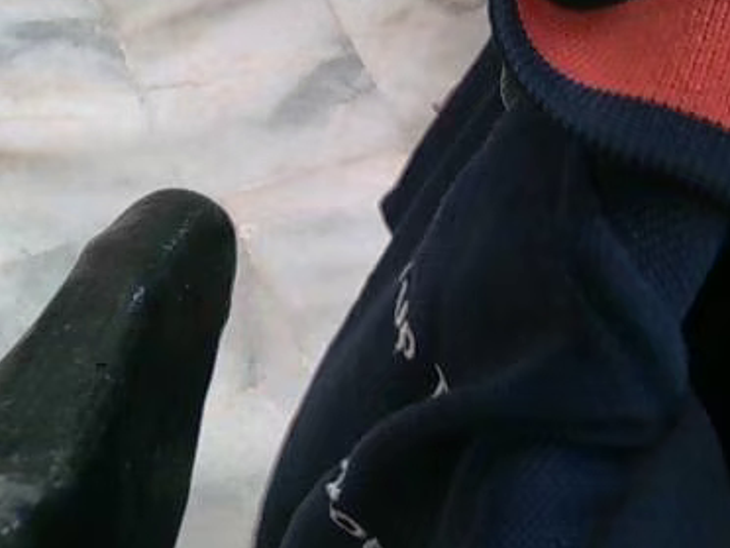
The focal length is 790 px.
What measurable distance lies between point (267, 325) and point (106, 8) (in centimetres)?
49.9

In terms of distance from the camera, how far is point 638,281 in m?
0.067

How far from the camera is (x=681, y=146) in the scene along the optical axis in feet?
0.215

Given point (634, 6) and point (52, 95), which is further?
point (52, 95)

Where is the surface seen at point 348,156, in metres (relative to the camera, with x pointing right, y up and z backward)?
(-0.020, 0.150, -1.006)

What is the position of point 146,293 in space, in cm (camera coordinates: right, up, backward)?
(-2.0, -0.2, -7.5)

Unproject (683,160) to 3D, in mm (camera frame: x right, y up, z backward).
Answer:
(27, 10, -65)

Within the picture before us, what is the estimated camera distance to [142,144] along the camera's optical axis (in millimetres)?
951

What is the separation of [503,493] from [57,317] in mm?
43

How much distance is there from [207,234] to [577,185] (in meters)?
0.047

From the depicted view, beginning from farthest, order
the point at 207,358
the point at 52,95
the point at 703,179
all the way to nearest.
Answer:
1. the point at 52,95
2. the point at 207,358
3. the point at 703,179

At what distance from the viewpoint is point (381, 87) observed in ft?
3.542

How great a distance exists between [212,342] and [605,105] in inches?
2.27

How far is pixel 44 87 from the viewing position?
0.961m

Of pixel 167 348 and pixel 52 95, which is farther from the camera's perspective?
pixel 52 95

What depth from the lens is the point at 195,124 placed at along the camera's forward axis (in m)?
0.980

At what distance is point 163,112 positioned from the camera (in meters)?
0.979

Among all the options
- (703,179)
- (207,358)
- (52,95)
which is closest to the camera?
(703,179)

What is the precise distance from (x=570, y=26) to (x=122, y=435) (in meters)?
0.056

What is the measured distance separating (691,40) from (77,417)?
0.200ft

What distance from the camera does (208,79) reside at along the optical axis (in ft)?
3.345

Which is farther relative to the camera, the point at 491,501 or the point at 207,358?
the point at 207,358

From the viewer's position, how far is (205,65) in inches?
40.57
